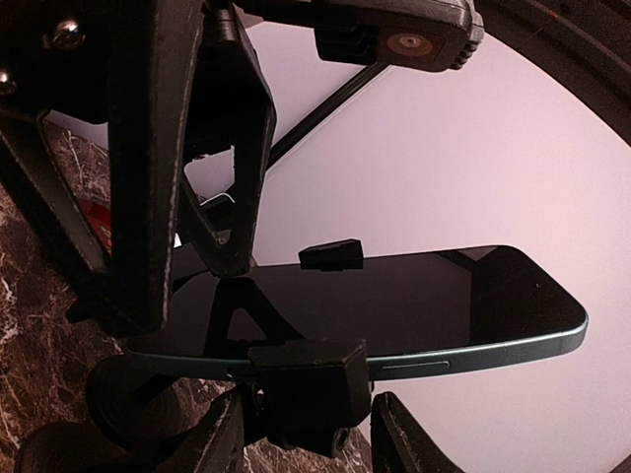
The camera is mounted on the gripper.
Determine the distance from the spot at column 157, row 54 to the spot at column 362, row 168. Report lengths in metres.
Approximately 0.829 metres.

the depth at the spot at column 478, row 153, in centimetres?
That's 71.9 centimetres.

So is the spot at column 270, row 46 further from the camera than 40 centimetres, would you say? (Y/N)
Y

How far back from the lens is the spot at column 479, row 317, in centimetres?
I'd estimate 8.3 centimetres.

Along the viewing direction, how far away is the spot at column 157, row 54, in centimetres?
Roughly 4.6 centimetres from the viewpoint.

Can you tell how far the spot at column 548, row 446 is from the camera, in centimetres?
I'd say 49.5 centimetres.

